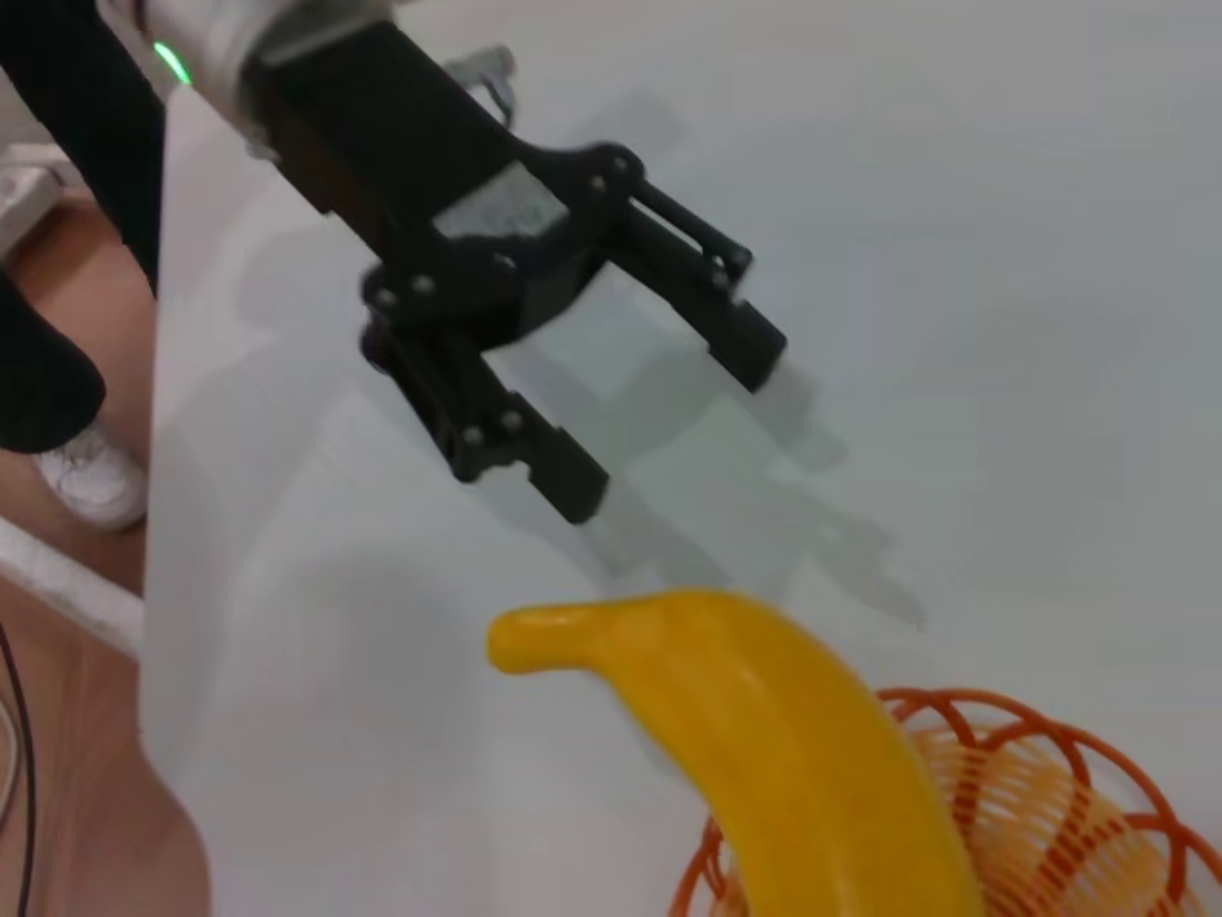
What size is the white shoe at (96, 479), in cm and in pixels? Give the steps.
Physical size ≈ 13.3 cm
Opposite edges: (65, 445), (134, 521)
Apparent size = √((134 − 65)² + (521 − 445)²) = 103 px
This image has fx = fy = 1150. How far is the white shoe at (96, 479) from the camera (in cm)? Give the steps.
Depth = focal length × physical size ÷ apparent size = 1150 × 13.3 ÷ 103 = 148.5 cm
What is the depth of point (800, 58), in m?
0.538
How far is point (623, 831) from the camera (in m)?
0.326
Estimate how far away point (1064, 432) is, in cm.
38.1
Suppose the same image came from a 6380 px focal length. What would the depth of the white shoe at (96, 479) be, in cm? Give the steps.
Depth = focal length × physical size ÷ apparent size = 6380 × 13.3 ÷ 103 = 823.8 cm
